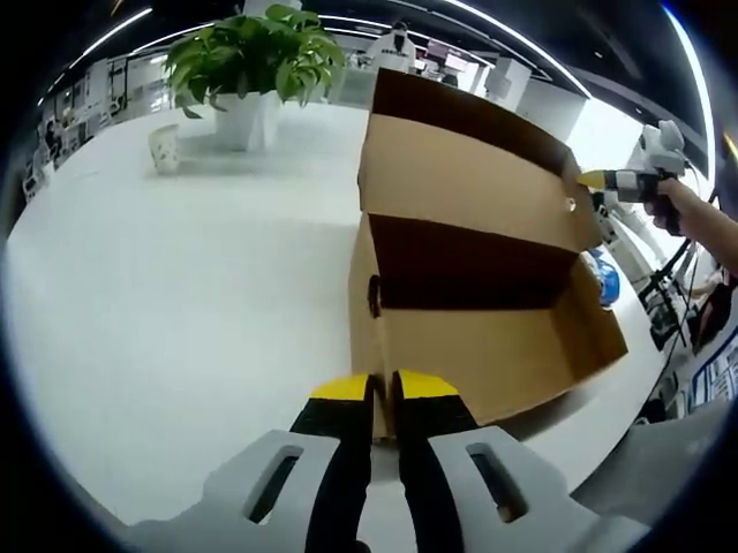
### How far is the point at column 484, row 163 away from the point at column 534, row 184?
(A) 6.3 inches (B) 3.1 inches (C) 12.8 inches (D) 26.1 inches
(B)

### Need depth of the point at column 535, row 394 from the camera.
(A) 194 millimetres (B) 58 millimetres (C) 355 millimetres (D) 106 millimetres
(A)

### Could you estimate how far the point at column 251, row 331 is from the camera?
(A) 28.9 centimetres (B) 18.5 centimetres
(B)

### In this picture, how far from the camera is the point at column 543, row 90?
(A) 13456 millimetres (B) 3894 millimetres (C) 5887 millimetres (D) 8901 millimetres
(B)

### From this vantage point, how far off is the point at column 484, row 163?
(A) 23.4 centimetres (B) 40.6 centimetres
(A)

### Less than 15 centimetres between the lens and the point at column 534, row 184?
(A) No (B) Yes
(A)

